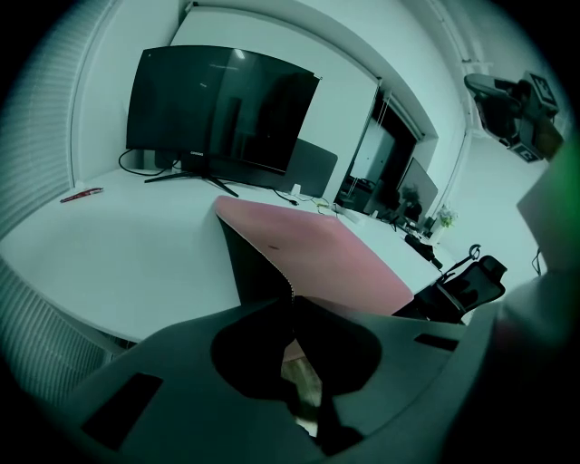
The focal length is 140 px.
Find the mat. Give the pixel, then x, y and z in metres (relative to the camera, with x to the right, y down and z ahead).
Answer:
(317, 254), at (0.060, 0.049, 0.288)

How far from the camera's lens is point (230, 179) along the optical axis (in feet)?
1.790

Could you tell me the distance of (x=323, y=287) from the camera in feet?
0.671

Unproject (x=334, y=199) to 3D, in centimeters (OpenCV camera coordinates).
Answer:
(35.4, -24.9, 103.3)

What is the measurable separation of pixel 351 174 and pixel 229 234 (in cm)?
119.5

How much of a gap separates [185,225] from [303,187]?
0.553 meters

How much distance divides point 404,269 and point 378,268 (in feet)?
0.565

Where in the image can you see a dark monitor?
(217, 109)

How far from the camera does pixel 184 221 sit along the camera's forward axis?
24.2cm

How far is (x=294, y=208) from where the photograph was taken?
1.673 feet

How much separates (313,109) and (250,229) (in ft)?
2.684

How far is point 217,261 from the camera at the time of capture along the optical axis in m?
0.197

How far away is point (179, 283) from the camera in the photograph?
0.143m

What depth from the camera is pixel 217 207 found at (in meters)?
0.331

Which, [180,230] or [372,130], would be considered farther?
[372,130]

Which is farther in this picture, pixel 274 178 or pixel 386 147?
pixel 386 147

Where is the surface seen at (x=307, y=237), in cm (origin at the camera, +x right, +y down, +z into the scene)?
(4.4, 1.6, 33.6)

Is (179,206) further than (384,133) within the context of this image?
No

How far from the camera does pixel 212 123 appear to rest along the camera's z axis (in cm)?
32.8
